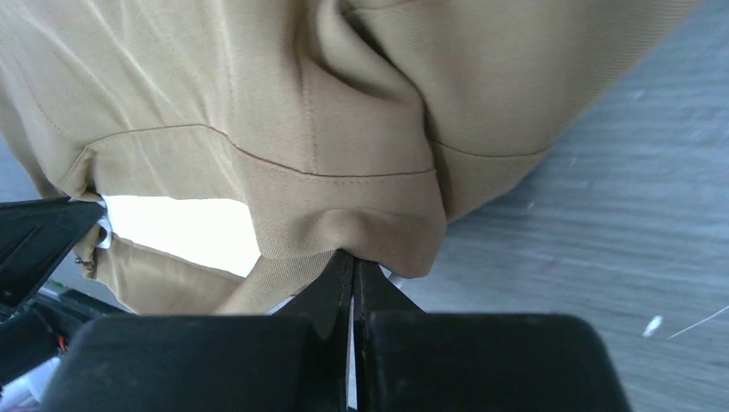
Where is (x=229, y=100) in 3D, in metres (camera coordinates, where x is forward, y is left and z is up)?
(0.148, 0.052, 0.044)

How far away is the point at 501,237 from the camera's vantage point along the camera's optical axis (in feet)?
0.435

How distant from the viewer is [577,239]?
12.0 centimetres

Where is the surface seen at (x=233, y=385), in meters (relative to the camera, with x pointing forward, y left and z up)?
(0.030, 0.010, -0.014)

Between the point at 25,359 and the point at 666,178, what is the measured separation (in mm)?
536

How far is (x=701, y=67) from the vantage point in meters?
0.092

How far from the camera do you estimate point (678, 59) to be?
9.3cm

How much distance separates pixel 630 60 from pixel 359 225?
0.090 metres

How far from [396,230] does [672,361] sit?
9.8 centimetres

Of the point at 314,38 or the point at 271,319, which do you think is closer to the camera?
the point at 271,319

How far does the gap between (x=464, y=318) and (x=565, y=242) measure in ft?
0.348

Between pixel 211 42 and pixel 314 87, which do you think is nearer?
pixel 314 87

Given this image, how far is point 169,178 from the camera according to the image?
0.211 metres

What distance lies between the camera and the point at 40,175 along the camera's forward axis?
288 mm

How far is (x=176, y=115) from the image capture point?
18.9 centimetres

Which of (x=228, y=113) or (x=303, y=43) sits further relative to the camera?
(x=228, y=113)

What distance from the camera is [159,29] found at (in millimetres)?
167

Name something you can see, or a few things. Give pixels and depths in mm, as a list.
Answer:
- skirt [257, 93]: 133 mm
